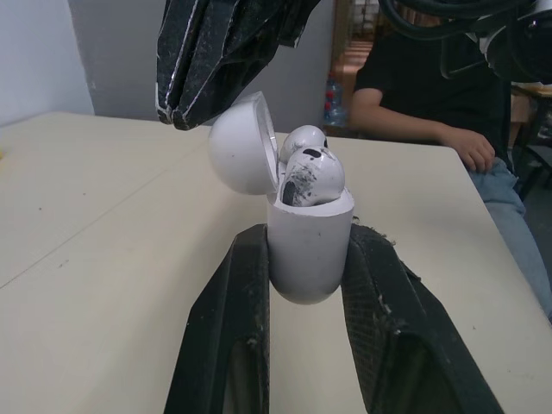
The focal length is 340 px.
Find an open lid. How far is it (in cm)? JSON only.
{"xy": [242, 147], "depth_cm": 7.1}
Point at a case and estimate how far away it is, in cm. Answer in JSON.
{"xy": [309, 251], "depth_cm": 7.5}
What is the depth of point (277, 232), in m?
0.077
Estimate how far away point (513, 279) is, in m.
0.261
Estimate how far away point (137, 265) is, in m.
0.275
